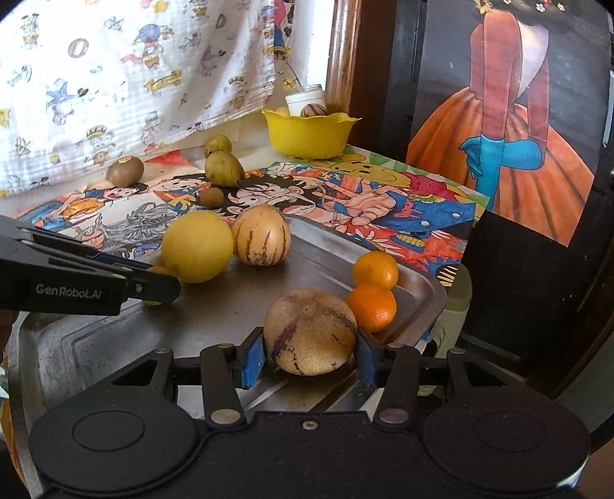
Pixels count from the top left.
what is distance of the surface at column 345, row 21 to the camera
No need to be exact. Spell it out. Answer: Fifty-two centimetres
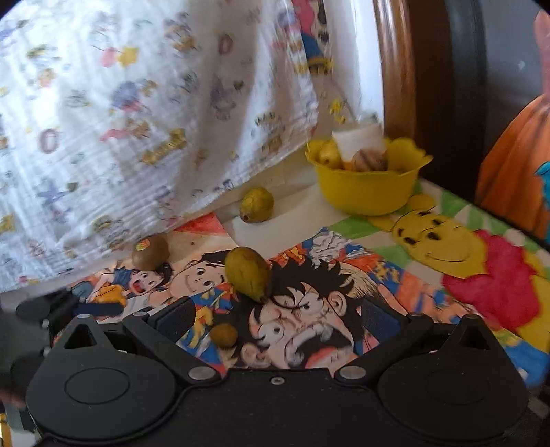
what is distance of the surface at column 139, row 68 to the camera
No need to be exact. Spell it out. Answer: Twenty-four centimetres
